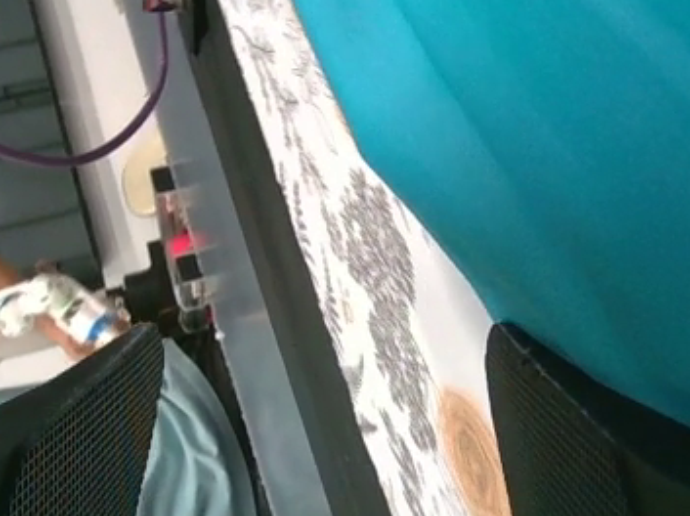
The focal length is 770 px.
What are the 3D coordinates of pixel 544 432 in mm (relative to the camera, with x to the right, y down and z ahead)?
(28, 25, 111)

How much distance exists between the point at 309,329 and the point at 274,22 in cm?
14.1

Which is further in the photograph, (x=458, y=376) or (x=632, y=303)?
(x=458, y=376)

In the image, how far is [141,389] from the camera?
0.427ft

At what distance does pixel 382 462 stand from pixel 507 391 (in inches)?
6.27

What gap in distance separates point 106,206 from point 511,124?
2559mm

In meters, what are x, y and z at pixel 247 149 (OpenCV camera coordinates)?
(-0.048, -0.053, 0.372)

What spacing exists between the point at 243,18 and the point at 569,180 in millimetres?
219

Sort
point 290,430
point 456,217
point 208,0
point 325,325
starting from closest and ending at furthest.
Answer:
point 456,217 < point 325,325 < point 208,0 < point 290,430

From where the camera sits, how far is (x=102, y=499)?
0.109 meters

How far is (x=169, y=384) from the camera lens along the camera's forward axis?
104.0cm

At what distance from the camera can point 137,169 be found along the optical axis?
2.489m

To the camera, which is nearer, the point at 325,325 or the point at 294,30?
the point at 294,30

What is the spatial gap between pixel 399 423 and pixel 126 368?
14.2 cm

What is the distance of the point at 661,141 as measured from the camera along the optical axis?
0.097m

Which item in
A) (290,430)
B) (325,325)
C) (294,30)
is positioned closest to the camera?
(294,30)

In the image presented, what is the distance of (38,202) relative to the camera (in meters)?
2.538

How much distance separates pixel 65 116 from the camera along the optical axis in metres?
2.524

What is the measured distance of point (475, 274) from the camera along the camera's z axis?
0.157 m

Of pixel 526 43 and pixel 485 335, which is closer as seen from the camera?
pixel 526 43

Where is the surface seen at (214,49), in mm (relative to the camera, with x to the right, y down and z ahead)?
(-68, -108, 396)

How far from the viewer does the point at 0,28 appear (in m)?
2.522

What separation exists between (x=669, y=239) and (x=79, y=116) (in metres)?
2.641
